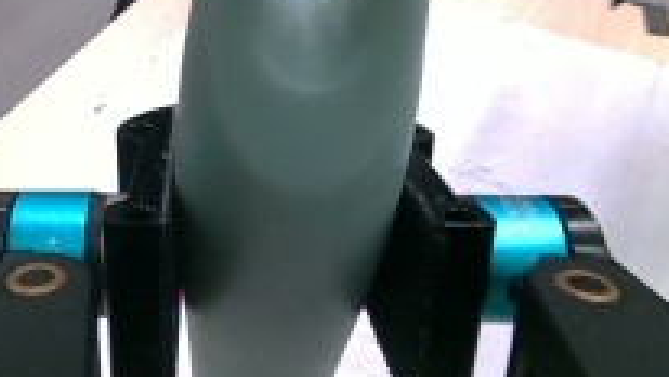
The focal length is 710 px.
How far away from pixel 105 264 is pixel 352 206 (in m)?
0.03

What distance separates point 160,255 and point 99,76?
55.9 cm

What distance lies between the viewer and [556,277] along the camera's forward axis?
0.268 ft

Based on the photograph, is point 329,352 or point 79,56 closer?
point 329,352

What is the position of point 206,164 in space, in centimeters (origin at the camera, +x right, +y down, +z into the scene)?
(-1.6, -0.3, 8.4)

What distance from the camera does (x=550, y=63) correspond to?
0.63 metres

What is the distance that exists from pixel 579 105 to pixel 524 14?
0.14 meters

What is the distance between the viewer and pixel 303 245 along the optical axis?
89mm

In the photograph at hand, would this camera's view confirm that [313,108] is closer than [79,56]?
Yes

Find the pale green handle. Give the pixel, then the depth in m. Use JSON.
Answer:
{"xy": [297, 118], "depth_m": 0.079}

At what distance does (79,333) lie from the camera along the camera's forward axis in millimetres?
63

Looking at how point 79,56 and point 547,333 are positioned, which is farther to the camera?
point 79,56

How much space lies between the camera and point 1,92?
146.1 cm

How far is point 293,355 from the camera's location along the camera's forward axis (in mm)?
111

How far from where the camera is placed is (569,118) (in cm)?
59.0

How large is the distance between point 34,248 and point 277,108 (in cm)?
3.4

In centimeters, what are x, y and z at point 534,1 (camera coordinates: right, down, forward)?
(18.8, -18.2, 71.6)

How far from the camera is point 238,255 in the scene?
3.56 inches
